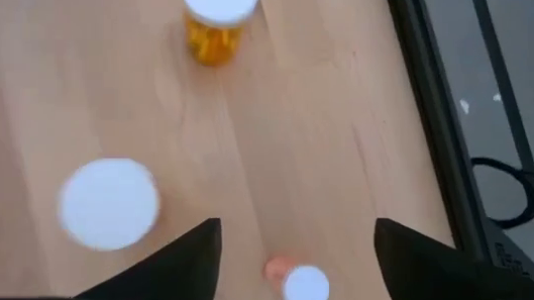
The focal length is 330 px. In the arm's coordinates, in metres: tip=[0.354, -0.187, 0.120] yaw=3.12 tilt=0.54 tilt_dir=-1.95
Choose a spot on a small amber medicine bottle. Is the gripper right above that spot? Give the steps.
Small amber medicine bottle: at (220, 10)
Where the gripper would land: (243, 225)
Error right in the image ≈ -0.024 m
Error up in the image ≈ 0.119 m
Image right, in the arm's axes = (cos(yaw), sin(yaw)) = (cos(3.12), sin(3.12)) = (-1.000, 0.022)
Image up, in the arm's axes = (-sin(yaw), cos(yaw)) = (-0.022, -1.000)
Move = error right × image right + error up × image up = -0.024 × (-1.000, 0.022) + 0.119 × (-0.022, -1.000) = (0.021, -0.120) m
Target = tip + move = (0.354, -0.187) + (0.021, -0.120) = (0.375, -0.307) m
Distance to move = √(0.021² + (-0.120)²) = 0.122 m
Lined up (within 0.02 m)? 0.122 ≥ 0.02, so no
